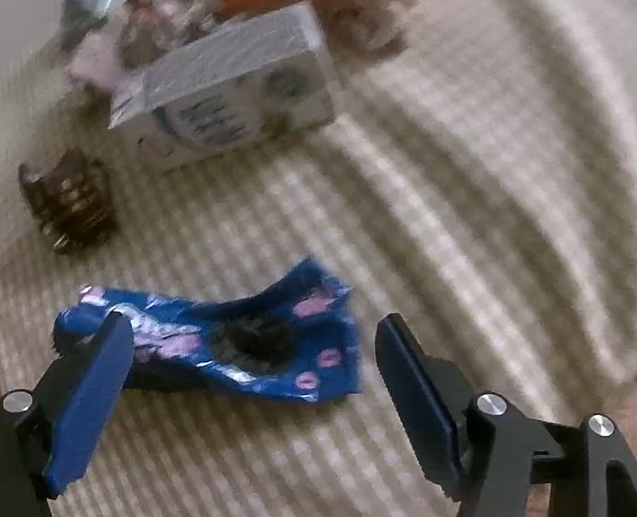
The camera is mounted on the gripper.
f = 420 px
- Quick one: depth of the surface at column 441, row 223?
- 18.3 cm
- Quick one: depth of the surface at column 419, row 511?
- 14.5 cm
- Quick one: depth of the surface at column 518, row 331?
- 16.1 cm
